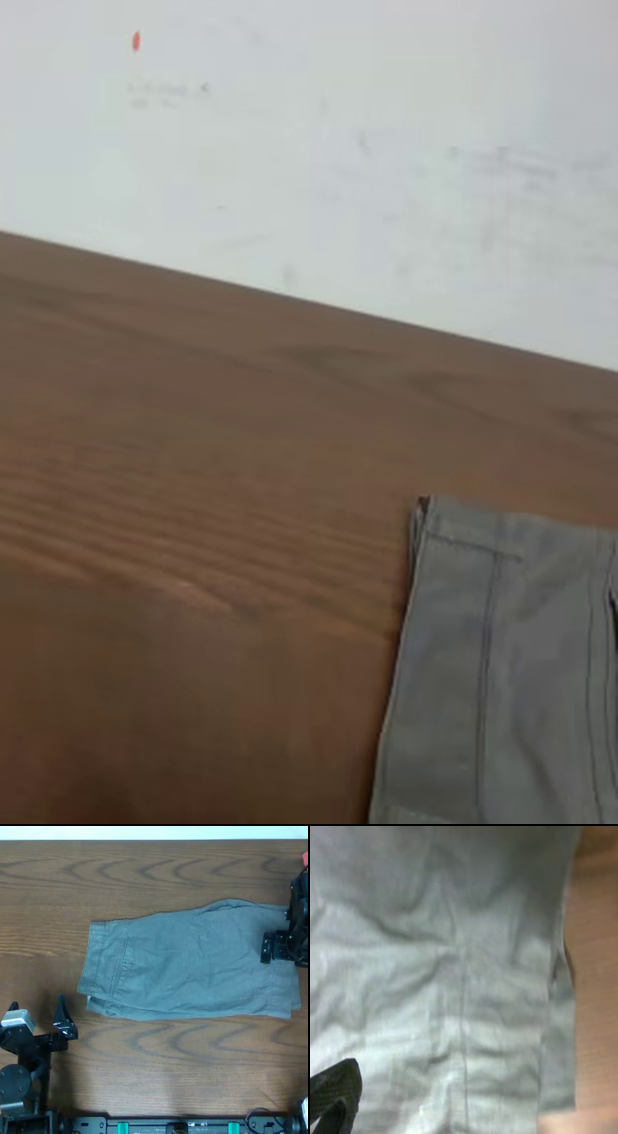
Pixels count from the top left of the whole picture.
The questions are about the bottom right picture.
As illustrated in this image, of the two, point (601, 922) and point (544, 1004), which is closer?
point (601, 922)

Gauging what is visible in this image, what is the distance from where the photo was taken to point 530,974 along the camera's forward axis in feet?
0.495

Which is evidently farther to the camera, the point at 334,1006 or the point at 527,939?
the point at 334,1006

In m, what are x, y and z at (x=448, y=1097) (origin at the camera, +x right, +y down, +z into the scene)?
(-0.010, 0.081, 0.193)

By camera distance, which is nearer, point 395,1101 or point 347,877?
point 347,877

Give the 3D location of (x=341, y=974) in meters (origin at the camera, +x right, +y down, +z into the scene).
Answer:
(-0.066, -0.003, 0.159)

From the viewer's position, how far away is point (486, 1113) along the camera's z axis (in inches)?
7.75

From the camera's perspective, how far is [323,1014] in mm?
170

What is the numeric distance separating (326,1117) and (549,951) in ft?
0.389

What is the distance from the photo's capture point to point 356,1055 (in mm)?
181

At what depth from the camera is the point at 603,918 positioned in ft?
0.444

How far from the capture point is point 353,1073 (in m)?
0.099

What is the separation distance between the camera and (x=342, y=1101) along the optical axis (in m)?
0.093

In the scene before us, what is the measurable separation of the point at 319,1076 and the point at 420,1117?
0.444 ft

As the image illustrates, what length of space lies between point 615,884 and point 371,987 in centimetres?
13.9

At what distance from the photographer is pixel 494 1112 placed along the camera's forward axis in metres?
0.196

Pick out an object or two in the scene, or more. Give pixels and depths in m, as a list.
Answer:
- wrinkled grey shorts (395, 971): 0.156 m

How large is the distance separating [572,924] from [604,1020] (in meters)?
0.065
